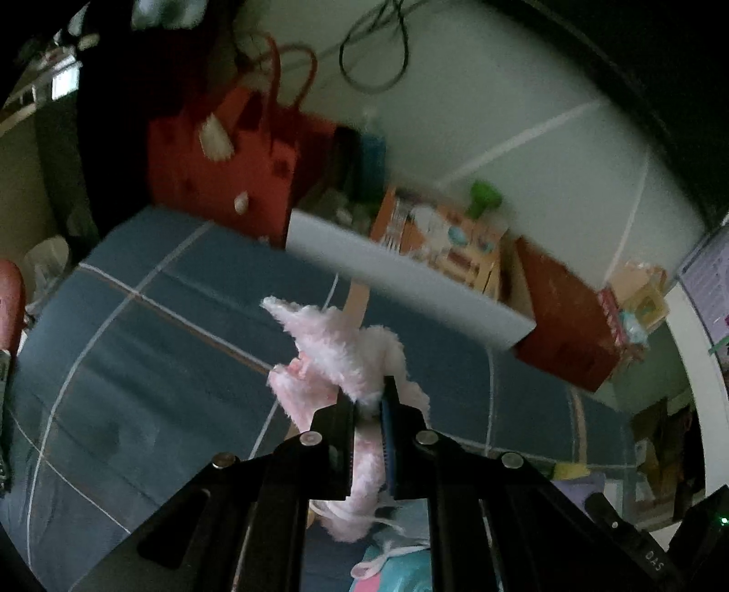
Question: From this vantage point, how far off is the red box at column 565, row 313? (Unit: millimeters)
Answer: 446

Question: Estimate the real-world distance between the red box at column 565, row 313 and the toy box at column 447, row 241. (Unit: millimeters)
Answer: 284

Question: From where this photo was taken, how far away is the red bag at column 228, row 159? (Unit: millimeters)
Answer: 317

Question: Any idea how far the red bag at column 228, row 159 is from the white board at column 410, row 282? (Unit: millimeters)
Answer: 314

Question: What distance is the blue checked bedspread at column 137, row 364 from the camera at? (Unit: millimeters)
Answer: 199

